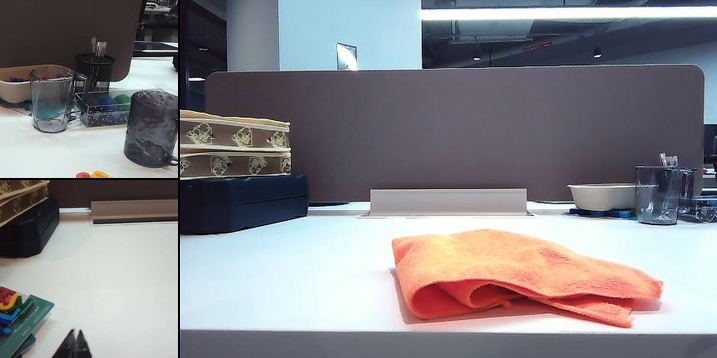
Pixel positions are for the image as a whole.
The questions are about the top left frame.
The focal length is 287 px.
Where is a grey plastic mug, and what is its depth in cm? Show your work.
Position in the image: (155, 128)
Edges: (158, 167), (168, 93)
Size in the image = sqrt((168 - 158)^2 + (167 - 93)^2) = 75 px
Actual size ≈ 11.4 cm
Depth = focal length * actual size / size in the image = 287 * 11.4 / 75 = 43.6 cm
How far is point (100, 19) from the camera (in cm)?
66.7
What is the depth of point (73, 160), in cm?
44.7
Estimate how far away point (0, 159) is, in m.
0.438
